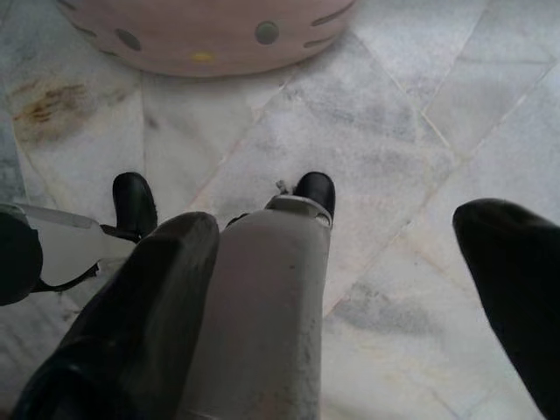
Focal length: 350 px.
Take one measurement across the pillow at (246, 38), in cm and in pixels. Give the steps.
Real span ≈ 36.9 cm
Edge pixels: (87, 38), (334, 38)
Apparent span = 334 - 87 = 247 px
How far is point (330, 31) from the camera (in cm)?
51.6
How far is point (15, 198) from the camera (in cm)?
66.2
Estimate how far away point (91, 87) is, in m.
0.63
